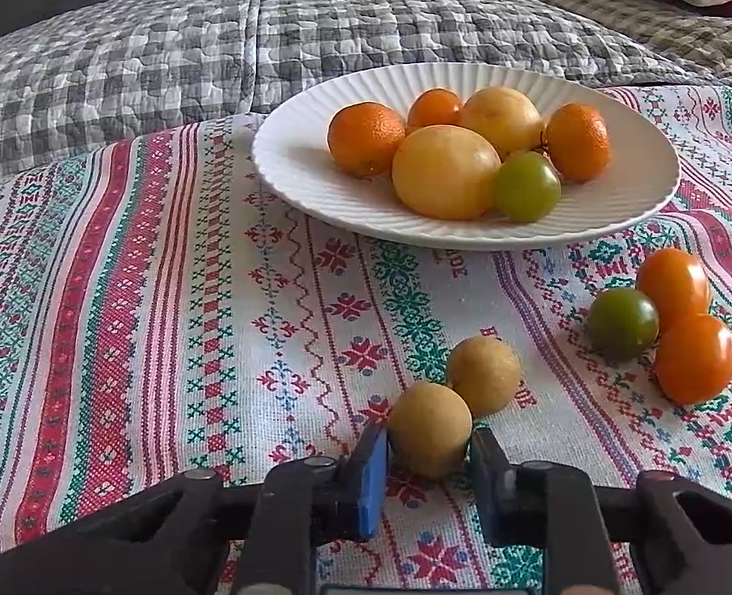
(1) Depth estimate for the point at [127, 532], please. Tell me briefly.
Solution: From the viewpoint of this photo, the point at [127, 532] is 79 millimetres away.
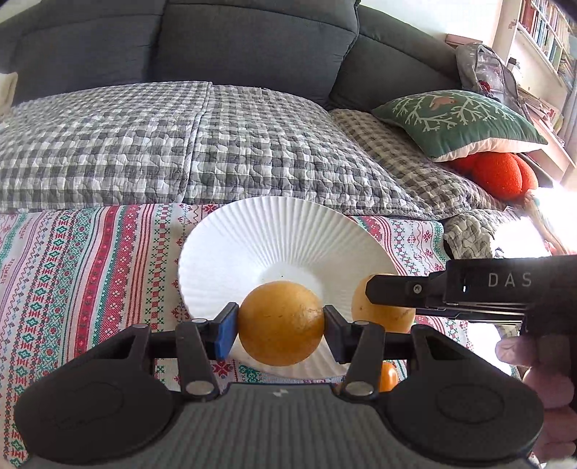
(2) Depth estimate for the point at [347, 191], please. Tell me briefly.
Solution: From the viewpoint of this photo, the point at [347, 191] is 376 millimetres away.
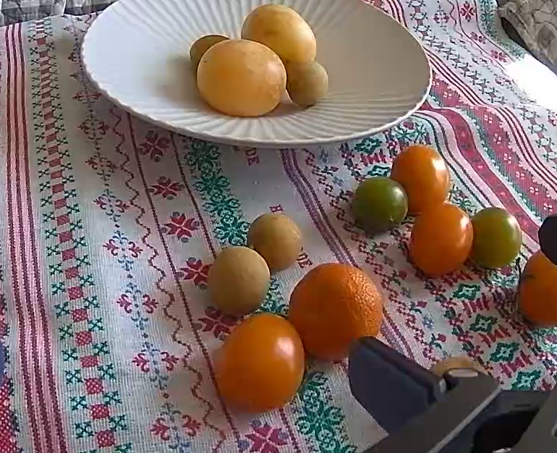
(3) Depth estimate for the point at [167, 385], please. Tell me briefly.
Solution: From the viewpoint of this photo, the point at [167, 385] is 196 millimetres away.
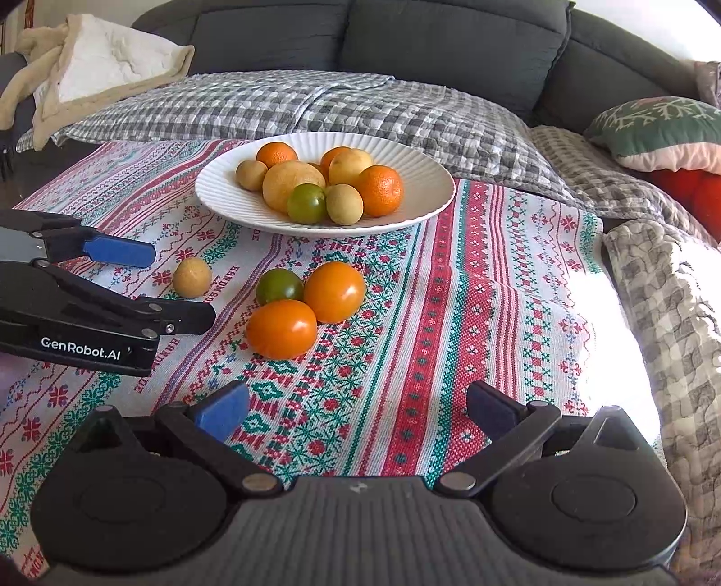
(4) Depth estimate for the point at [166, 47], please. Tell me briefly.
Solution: From the viewpoint of this photo, the point at [166, 47] is 779 millimetres away.
